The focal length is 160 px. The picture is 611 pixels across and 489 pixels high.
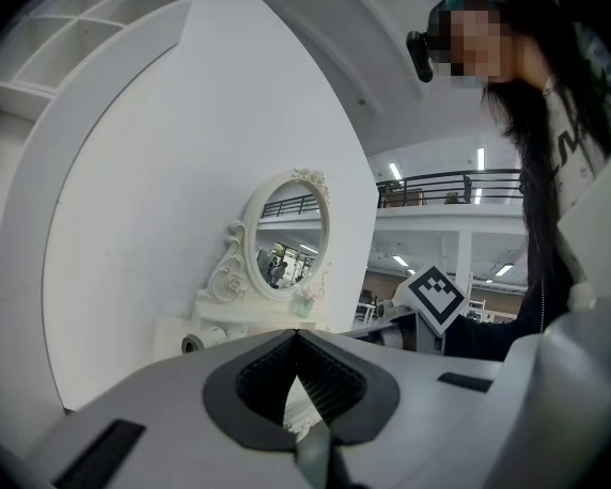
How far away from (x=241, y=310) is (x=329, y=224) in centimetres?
65.0

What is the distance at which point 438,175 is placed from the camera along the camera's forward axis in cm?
275.8

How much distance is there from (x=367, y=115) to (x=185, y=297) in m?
5.133

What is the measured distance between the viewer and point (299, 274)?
2.849 ft

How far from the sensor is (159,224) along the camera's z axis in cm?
43.2

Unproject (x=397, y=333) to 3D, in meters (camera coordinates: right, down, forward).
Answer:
(0.099, 0.094, 0.145)

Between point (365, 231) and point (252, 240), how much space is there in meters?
1.023

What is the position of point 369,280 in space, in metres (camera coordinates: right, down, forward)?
(2.764, 1.544, 6.659)

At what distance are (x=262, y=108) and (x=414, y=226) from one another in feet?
10.120

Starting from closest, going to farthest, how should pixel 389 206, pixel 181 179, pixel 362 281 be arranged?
pixel 181 179
pixel 362 281
pixel 389 206

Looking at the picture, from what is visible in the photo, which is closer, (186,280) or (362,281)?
(186,280)

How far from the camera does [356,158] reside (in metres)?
1.208

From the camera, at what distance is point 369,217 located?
137.3 centimetres

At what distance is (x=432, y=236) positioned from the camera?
285.1cm

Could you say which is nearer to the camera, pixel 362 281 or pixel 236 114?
pixel 236 114

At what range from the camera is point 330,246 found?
0.955 meters

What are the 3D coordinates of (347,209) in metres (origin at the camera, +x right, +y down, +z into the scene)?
(0.298, -0.247, 1.112)

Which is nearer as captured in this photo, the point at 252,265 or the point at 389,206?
the point at 252,265

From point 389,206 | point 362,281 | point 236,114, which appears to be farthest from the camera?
point 389,206

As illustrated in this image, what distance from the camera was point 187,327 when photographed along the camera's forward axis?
474 mm

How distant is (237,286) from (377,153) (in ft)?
17.076

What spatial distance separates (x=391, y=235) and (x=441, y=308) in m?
3.934

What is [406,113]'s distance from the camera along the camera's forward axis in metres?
2.985
